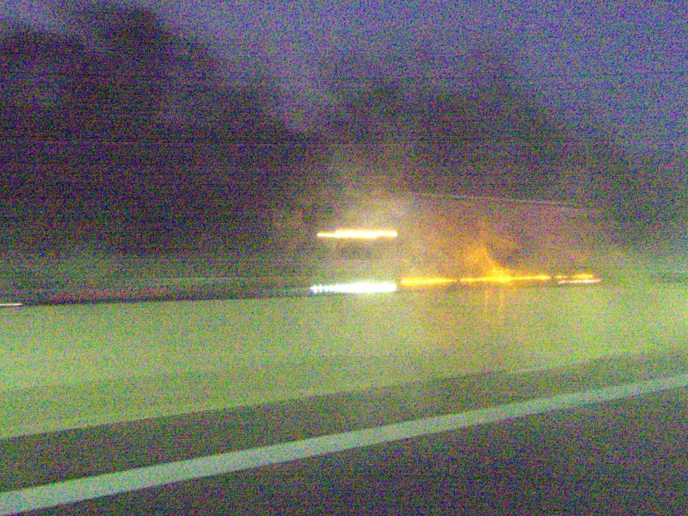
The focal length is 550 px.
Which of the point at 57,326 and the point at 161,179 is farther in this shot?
the point at 161,179

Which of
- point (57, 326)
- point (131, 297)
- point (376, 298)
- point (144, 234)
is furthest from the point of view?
point (144, 234)

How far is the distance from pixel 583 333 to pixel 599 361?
0.51m

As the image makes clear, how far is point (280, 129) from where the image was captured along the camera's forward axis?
146ft

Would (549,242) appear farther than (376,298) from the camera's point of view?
Yes

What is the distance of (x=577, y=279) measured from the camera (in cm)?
748

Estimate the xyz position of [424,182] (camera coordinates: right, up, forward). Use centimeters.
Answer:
(699, 630, 4769)

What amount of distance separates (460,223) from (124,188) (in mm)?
20037

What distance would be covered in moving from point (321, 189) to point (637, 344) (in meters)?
32.1

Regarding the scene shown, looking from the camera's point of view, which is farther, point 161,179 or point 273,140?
point 273,140

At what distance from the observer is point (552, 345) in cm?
693

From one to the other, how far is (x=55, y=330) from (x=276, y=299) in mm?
1890

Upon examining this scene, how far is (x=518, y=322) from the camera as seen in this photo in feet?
22.4

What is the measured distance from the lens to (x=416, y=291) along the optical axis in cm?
613

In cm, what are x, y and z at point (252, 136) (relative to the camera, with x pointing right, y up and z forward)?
(-554, 709, 3339)

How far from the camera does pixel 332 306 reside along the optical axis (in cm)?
563

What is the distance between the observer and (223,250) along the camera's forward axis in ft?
95.7

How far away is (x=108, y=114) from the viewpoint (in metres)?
27.2

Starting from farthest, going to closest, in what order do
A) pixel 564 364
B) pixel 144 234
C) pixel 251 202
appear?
pixel 251 202 > pixel 144 234 > pixel 564 364

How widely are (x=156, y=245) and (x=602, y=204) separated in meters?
22.5

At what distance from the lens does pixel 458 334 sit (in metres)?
6.38

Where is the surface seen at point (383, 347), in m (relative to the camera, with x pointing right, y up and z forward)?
(0.41, -0.89, 5.81)

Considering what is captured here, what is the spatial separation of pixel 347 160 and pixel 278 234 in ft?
52.6
